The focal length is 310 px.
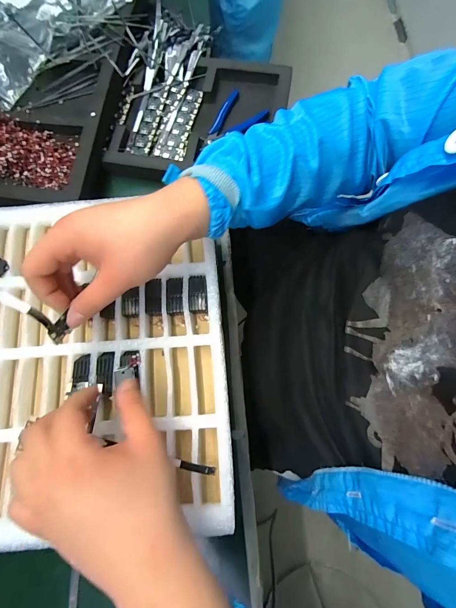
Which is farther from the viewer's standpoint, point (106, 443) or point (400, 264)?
point (106, 443)

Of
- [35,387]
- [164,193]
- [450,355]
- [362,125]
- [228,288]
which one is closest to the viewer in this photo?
[450,355]

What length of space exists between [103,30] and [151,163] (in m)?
0.23

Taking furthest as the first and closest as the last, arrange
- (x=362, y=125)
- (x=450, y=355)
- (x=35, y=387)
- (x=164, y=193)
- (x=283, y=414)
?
(x=283, y=414)
(x=35, y=387)
(x=362, y=125)
(x=164, y=193)
(x=450, y=355)

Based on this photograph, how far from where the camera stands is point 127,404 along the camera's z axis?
254mm

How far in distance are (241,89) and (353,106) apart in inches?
11.00

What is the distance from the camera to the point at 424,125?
10.00 inches

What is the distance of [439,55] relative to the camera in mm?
259

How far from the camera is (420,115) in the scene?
0.832ft

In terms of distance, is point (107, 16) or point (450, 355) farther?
point (107, 16)

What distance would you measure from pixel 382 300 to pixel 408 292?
0.03 meters

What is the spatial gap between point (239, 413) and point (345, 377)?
15.2 centimetres

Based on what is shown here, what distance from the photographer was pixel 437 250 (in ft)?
0.75

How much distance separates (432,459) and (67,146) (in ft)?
1.74

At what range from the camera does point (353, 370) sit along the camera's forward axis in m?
0.29

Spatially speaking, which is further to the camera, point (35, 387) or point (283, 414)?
point (283, 414)

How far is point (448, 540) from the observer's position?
17.1 centimetres

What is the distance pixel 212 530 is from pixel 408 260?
284 millimetres

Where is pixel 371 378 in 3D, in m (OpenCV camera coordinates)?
(0.121, 0.061, 0.271)

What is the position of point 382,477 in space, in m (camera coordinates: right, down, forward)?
(0.111, 0.124, 0.236)

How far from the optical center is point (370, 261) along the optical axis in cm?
29.9

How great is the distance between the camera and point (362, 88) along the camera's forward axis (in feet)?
0.93

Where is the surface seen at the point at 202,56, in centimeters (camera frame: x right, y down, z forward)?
(-4.2, -40.3, 47.7)
